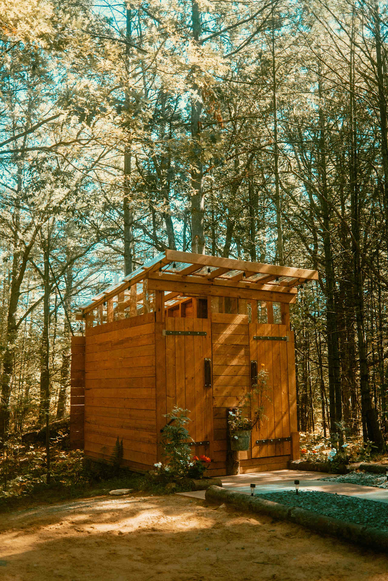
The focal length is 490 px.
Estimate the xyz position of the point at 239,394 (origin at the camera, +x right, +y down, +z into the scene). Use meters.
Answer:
(0.65, 1.48, 6.94)

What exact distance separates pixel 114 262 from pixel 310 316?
9648 millimetres

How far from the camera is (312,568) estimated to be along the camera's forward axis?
3070 millimetres

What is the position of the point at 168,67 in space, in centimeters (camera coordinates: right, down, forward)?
(-46, -407, 888)

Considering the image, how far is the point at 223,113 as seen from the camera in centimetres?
1236

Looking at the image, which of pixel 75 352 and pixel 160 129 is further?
pixel 160 129

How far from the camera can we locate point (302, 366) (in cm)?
1177

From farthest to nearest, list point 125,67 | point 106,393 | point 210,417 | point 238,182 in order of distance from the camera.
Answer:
point 238,182
point 125,67
point 106,393
point 210,417

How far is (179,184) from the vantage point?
1083 centimetres

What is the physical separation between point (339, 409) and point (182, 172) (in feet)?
18.7

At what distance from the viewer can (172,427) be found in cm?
573

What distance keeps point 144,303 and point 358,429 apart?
632cm

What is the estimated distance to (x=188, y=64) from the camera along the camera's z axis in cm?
873

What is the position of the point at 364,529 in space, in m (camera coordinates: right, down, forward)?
(1.17, 1.64, 3.34)

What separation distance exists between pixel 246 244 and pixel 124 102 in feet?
20.8

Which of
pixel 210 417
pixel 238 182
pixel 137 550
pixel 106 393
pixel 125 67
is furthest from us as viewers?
pixel 238 182

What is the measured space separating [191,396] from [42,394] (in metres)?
4.53

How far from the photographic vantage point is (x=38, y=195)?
1092 cm

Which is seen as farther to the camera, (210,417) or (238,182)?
(238,182)

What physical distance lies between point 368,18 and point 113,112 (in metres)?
4.00

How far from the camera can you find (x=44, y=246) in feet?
38.2

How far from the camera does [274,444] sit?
712 cm
